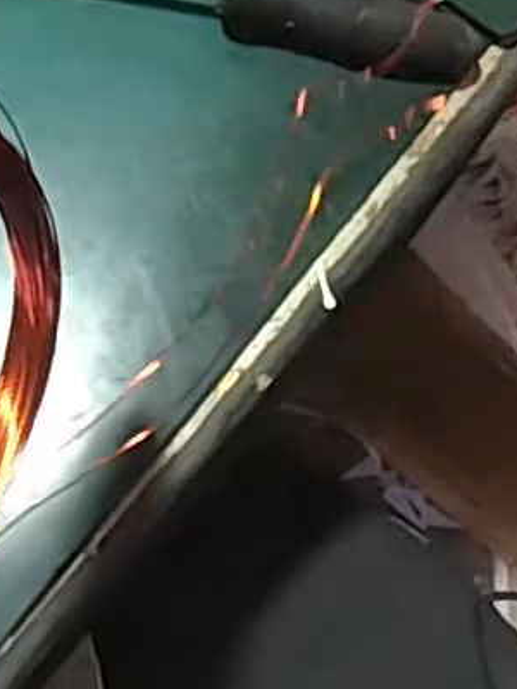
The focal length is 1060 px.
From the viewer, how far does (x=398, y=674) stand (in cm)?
48.9

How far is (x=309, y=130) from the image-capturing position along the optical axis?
424 millimetres

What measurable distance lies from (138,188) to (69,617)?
0.164 meters

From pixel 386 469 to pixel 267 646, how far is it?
26.13 inches

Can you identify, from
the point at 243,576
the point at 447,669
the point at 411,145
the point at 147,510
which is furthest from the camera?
the point at 243,576

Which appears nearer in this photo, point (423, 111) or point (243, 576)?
point (423, 111)

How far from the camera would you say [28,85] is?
42.2 cm

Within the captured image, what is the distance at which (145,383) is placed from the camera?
0.385 meters

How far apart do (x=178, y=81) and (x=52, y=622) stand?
8.50 inches

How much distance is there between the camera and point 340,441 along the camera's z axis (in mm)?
1168

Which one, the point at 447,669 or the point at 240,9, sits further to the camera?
the point at 447,669

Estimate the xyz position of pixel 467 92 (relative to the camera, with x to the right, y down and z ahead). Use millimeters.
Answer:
(85, -103, 439)

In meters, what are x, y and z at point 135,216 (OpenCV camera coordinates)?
(-0.048, -0.050, 0.410)

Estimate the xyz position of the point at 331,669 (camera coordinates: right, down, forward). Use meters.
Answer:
(0.033, 0.148, 0.490)

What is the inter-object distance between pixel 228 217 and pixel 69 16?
11.1 cm

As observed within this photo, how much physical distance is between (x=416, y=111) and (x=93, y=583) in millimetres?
223

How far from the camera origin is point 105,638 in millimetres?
613

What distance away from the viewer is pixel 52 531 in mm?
366

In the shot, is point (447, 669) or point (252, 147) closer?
point (252, 147)

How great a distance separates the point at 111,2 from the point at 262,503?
323mm

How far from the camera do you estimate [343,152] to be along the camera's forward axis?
0.423 metres

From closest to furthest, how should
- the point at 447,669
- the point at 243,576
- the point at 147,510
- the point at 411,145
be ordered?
the point at 147,510 < the point at 411,145 < the point at 447,669 < the point at 243,576

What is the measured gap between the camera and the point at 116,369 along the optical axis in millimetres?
384
